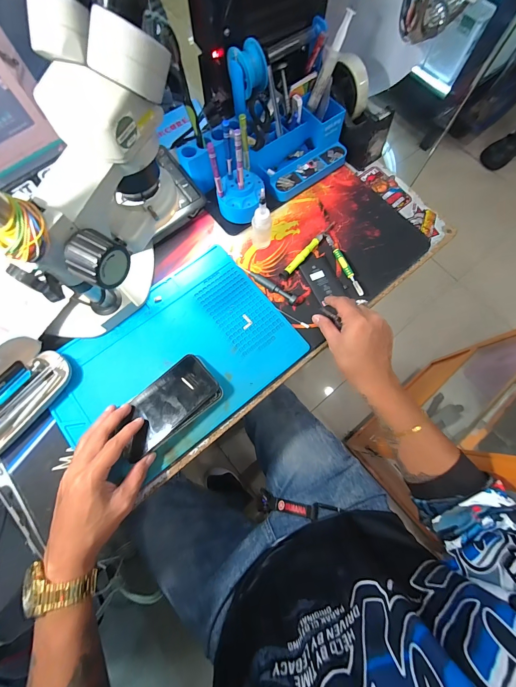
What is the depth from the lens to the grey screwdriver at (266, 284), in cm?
45.5
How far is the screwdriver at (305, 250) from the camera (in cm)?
47.0
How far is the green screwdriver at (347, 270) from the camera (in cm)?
46.0
